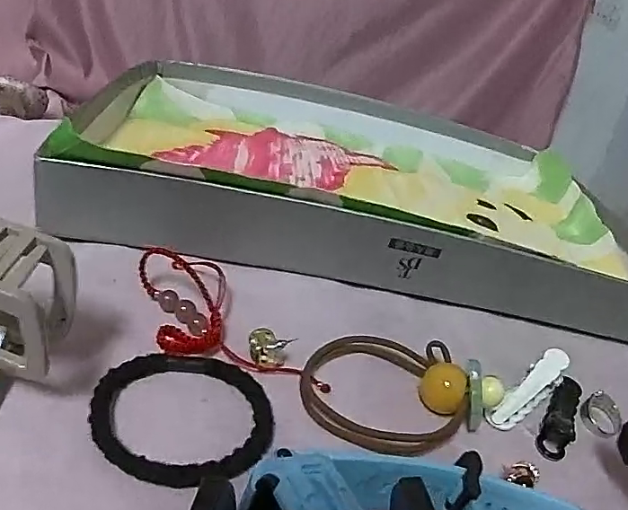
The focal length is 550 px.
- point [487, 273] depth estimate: 242 millimeters.
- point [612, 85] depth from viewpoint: 1287 millimeters.
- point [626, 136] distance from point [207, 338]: 1481 millimeters.
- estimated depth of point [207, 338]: 186 millimeters.
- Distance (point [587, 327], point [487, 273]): 73 millimeters.
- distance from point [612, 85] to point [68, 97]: 1356 millimeters.
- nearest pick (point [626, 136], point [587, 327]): Point [587, 327].
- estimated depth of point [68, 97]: 1170 millimeters.
